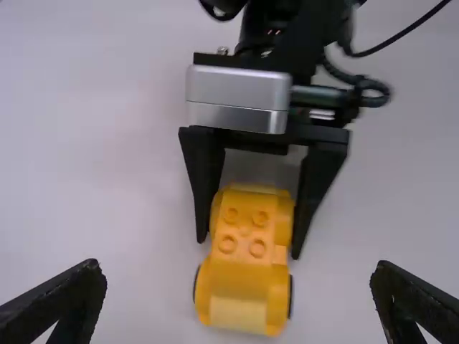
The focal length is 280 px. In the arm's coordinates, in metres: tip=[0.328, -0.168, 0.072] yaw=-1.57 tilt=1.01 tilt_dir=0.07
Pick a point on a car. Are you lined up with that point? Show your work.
Car: at (250, 247)
Going straight down, the gripper lands at: (251, 303)
Gap right in the picture ≈ 0.002 m
Gap up in the picture ≈ 0.028 m
Picture right, in the arm's axes = (cos(yaw), sin(yaw)) = (cos(-1.57), sin(-1.57)) = (0.001, -1.000)
Picture up, in the arm's axes = (-sin(yaw), cos(yaw)) = (1.000, 0.001)
Move = gap right × picture right + gap up × picture up = 0.002 × (0.001, -1.000) + 0.028 × (1.000, 0.001) = (0.028, -0.002) m
Goal = tip + move = (0.328, -0.168) + (0.028, -0.002) = (0.356, -0.170) m
Distance to move = √(0.028² + (-0.002)²) = 0.028 m
Lined up (within 0.02 m)? 0.028 ≥ 0.02, so no
